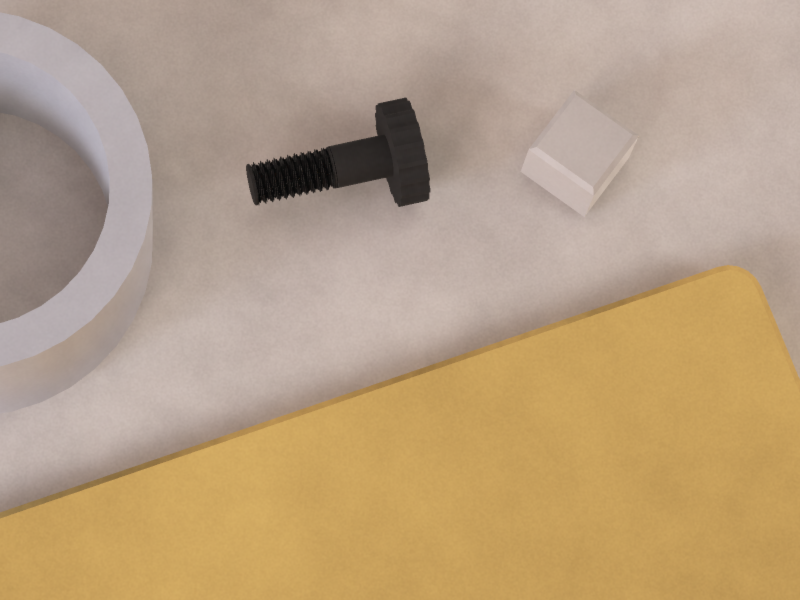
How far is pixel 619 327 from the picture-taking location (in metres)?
0.80

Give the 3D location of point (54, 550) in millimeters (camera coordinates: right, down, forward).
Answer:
(-90, 65, 773)

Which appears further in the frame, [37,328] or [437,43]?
[437,43]

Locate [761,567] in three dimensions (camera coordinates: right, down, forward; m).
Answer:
(0.096, 0.071, 0.786)

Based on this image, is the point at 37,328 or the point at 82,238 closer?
the point at 37,328

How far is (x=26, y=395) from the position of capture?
784 mm

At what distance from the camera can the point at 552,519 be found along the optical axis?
78.6 cm

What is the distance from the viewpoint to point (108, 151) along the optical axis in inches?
30.18

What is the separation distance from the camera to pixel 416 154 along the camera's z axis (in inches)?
31.31

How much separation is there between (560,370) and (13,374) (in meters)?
0.15

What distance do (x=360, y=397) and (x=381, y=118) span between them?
77 millimetres

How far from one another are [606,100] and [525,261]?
5.3 cm

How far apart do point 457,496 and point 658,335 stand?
0.07 m

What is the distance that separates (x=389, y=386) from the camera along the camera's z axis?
79.2 centimetres

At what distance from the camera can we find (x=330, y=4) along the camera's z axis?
2.737 ft

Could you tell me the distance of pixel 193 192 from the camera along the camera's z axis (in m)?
0.82
